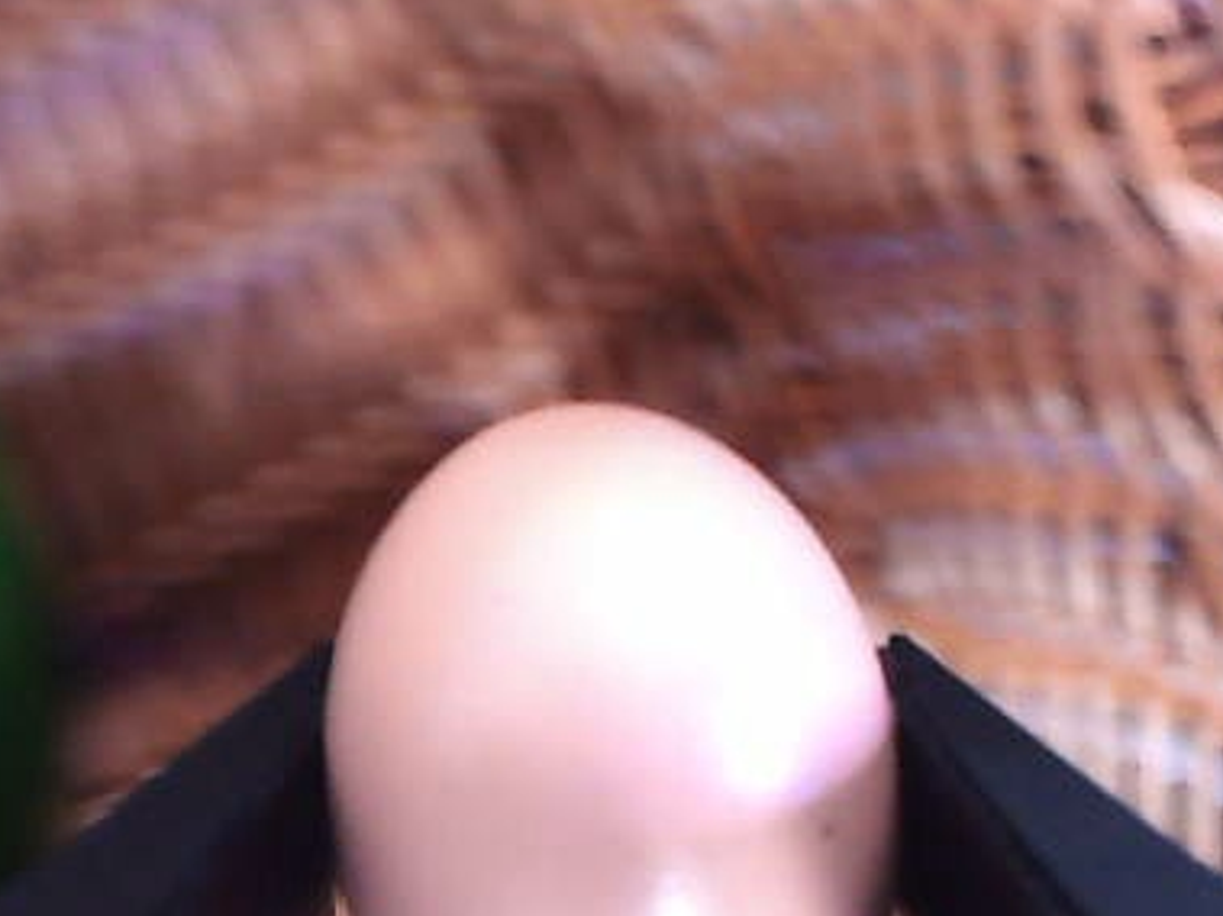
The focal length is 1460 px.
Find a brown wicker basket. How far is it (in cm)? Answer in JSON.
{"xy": [375, 4], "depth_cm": 12.8}
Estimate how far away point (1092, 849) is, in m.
0.09
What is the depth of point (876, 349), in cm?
13.1
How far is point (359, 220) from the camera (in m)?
0.13
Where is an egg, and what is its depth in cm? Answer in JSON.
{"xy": [611, 724], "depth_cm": 8.6}
